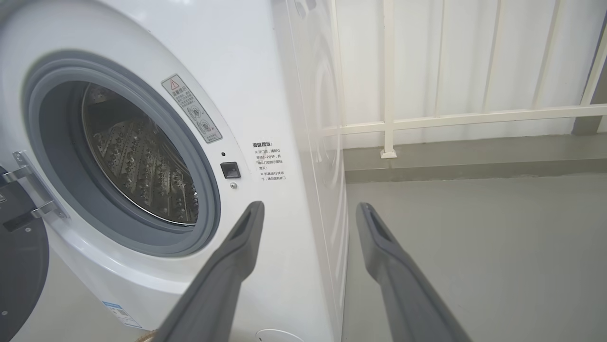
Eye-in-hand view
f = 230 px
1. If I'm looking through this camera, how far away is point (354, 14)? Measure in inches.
It's about 32.9 inches away.
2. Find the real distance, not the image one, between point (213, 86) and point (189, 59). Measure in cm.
About 3.0 centimetres, straight-line.
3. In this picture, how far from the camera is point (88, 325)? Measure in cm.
I'd say 62.4 centimetres.
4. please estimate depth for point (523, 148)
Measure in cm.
Looks like 92.8 centimetres.
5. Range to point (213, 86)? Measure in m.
Roughly 0.218 metres.
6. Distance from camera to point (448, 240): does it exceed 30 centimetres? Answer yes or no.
Yes
